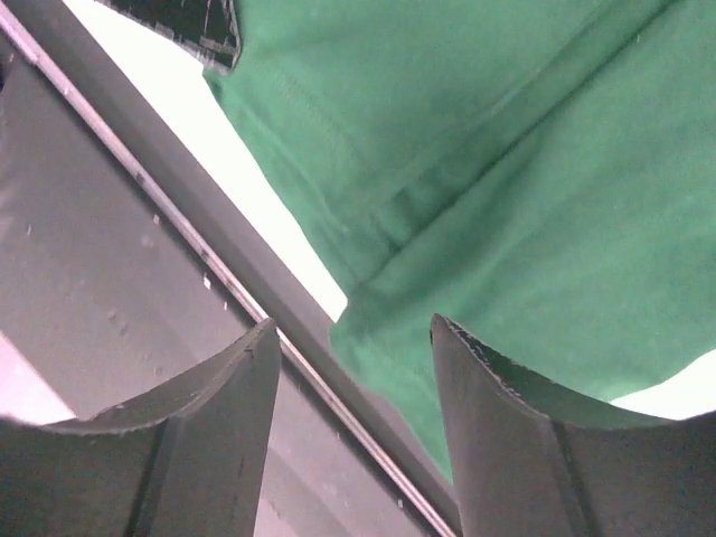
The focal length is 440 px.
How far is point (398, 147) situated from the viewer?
0.187 metres

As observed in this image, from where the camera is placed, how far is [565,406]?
73mm

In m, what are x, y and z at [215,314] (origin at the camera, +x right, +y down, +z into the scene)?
(-0.073, 0.021, 0.225)

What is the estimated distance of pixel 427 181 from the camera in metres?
0.188

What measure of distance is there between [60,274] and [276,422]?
14.2 centimetres

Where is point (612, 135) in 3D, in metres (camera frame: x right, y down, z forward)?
(0.099, -0.054, 0.168)

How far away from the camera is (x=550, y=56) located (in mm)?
167

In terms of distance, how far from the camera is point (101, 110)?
0.697ft

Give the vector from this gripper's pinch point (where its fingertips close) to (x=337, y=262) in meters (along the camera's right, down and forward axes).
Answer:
(-0.008, -0.023, 0.057)

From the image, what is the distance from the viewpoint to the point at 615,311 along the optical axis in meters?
0.186

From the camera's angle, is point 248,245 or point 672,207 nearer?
point 672,207

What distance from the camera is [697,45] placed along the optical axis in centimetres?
15.6

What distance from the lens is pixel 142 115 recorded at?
0.687 feet

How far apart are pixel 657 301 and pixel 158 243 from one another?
9.15 inches

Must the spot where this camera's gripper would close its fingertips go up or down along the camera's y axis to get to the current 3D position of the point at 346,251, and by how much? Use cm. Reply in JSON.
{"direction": "up", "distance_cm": 2.9}

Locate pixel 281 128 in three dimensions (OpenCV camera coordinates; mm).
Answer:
(-34, -66, 196)

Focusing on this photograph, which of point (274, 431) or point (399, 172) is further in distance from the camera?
point (274, 431)

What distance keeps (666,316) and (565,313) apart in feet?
0.131

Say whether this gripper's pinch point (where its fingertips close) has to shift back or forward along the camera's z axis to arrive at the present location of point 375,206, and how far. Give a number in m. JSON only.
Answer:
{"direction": "forward", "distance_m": 0.046}

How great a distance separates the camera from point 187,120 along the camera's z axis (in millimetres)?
204

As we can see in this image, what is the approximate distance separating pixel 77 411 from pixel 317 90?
22.8 centimetres

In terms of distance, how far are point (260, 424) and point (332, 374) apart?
0.352 feet

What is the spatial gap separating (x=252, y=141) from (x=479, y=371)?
154 millimetres

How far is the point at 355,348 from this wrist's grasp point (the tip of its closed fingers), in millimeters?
55
